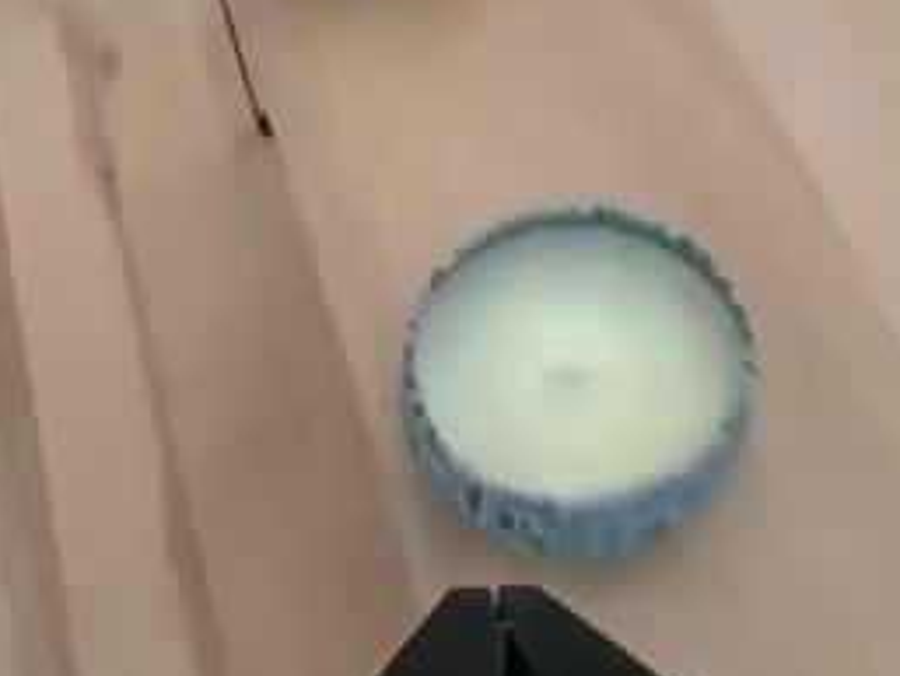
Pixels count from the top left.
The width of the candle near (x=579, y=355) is six centimetres.
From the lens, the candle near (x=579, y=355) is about twenty centimetres away.
